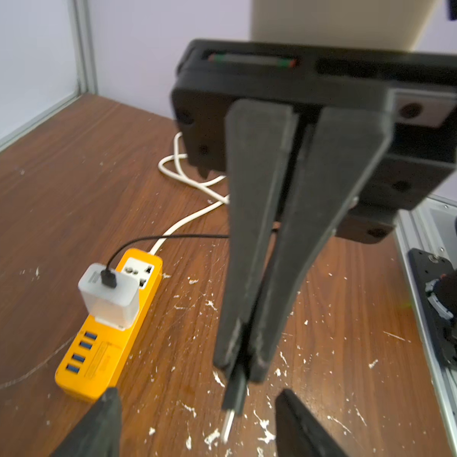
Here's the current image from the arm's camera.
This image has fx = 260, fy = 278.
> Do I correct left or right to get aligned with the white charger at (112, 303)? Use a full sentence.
For alignment with the white charger at (112, 303), the direction of travel is left.
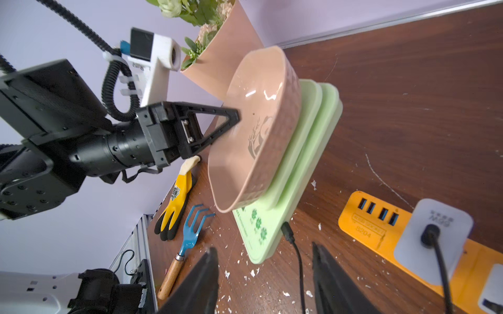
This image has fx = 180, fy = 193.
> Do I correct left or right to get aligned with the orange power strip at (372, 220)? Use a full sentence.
For alignment with the orange power strip at (372, 220), the direction of travel is right.
